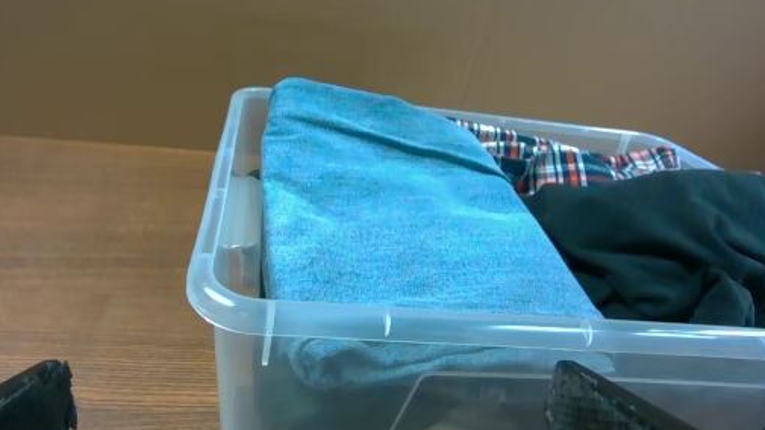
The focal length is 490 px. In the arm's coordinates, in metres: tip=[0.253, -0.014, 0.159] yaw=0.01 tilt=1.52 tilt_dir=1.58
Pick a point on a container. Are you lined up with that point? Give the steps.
Container: at (452, 424)
Spot straight below the gripper: below the picture
Error right in the picture ≈ 0.077 m
Error up in the picture ≈ 0.079 m
Picture right, in the arm's axes = (cos(yaw), sin(yaw)) = (cos(0.01), sin(0.01)) = (1.000, 0.010)
Picture up, in the arm's axes = (-sin(yaw), cos(yaw)) = (-0.010, 1.000)
Move = error right × picture right + error up × picture up = 0.077 × (1.000, 0.010) + 0.079 × (-0.010, 1.000) = (0.076, 0.080) m
Goal = tip + move = (0.253, -0.014) + (0.076, 0.080) = (0.329, 0.066) m
Length of the move = √(0.076² + 0.080²) = 0.110 m
Lined up (within 0.02 m)? 0.110 ≥ 0.02, so no
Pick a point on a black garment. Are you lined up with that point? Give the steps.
Black garment: at (673, 239)
Spot straight below the gripper: below the picture
Error right in the picture ≈ 0.206 m
Error up in the picture ≈ 0.163 m
Picture right, in the arm's axes = (cos(yaw), sin(yaw)) = (cos(0.01), sin(0.01)) = (1.000, 0.010)
Picture up, in the arm's axes = (-sin(yaw), cos(yaw)) = (-0.010, 1.000)
Move = error right × picture right + error up × picture up = 0.206 × (1.000, 0.010) + 0.163 × (-0.010, 1.000) = (0.204, 0.165) m
Goal = tip + move = (0.253, -0.014) + (0.204, 0.165) = (0.457, 0.151) m
Length of the move = √(0.204² + 0.165²) = 0.262 m
Lined up (within 0.02 m)? 0.262 ≥ 0.02, so no
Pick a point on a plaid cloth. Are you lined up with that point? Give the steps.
Plaid cloth: at (540, 162)
Spot straight below the gripper: below the picture
Error right in the picture ≈ 0.184 m
Error up in the picture ≈ 0.288 m
Picture right, in the arm's axes = (cos(yaw), sin(yaw)) = (cos(0.01), sin(0.01)) = (1.000, 0.010)
Picture up, in the arm's axes = (-sin(yaw), cos(yaw)) = (-0.010, 1.000)
Move = error right × picture right + error up × picture up = 0.184 × (1.000, 0.010) + 0.288 × (-0.010, 1.000) = (0.181, 0.290) m
Goal = tip + move = (0.253, -0.014) + (0.181, 0.290) = (0.434, 0.276) m
Length of the move = √(0.181² + 0.290²) = 0.342 m
Lined up (within 0.02 m)? 0.342 ≥ 0.02, so no
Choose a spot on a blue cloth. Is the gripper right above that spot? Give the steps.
Blue cloth: at (400, 226)
Spot straight below the gripper: below the picture
Error right in the picture ≈ 0.059 m
Error up in the picture ≈ 0.177 m
Picture right, in the arm's axes = (cos(yaw), sin(yaw)) = (cos(0.01), sin(0.01)) = (1.000, 0.010)
Picture up, in the arm's axes = (-sin(yaw), cos(yaw)) = (-0.010, 1.000)
Move = error right × picture right + error up × picture up = 0.059 × (1.000, 0.010) + 0.177 × (-0.010, 1.000) = (0.057, 0.178) m
Goal = tip + move = (0.253, -0.014) + (0.057, 0.178) = (0.310, 0.164) m
Length of the move = √(0.057² + 0.178²) = 0.187 m
Lined up (within 0.02 m)? 0.187 ≥ 0.02, so no
